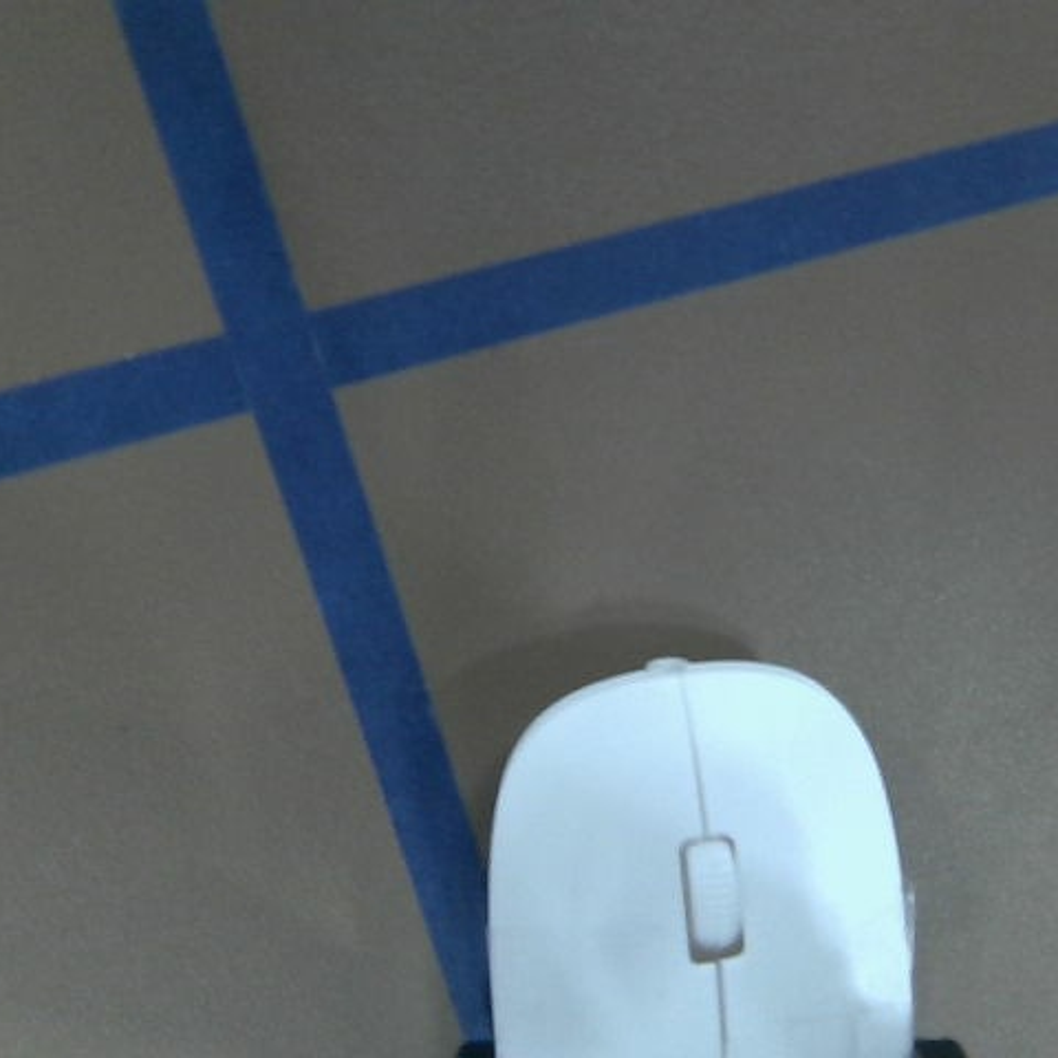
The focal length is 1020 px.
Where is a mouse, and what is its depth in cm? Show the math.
Pixel: (695, 880)
Opposite edges: (490, 858), (898, 858)
Size in the image = 898 − 490 = 408 px
Real size ≈ 5.8 cm
Distance from the camera = focal length × real size / size in the image = 1020 × 5.8 / 408 = 14.5 cm
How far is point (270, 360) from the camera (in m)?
0.139
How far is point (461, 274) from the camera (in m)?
0.142
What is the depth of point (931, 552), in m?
0.161
